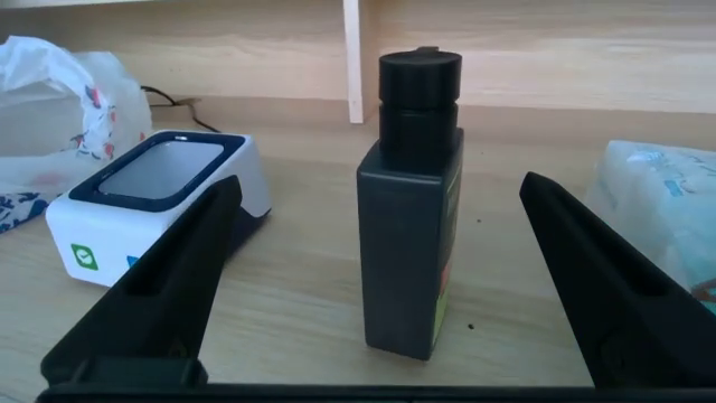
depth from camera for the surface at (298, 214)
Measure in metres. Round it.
0.33 m, roughly.
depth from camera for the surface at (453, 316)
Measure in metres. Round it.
0.23 m, roughly.
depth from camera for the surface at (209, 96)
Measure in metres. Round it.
0.66 m, roughly.
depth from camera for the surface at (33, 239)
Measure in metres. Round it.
0.31 m, roughly.
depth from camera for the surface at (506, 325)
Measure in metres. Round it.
0.22 m, roughly.
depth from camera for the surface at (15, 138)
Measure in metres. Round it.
0.41 m, roughly.
